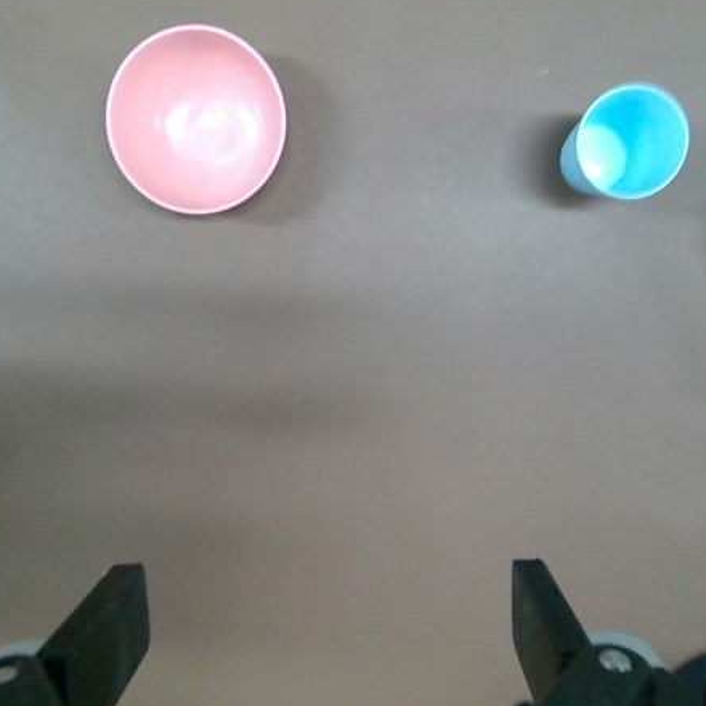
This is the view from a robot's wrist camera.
how far left-right is the small tapered light-blue plastic cup relative to the hand
Right: 214 mm
From the wrist camera's point of view, how high or low is the small tapered light-blue plastic cup relative to the gripper's aim?
Up: 175 mm
Going 700 mm along the direction the fingers point: short of the small tapered light-blue plastic cup still? Reply YES or NO.
NO
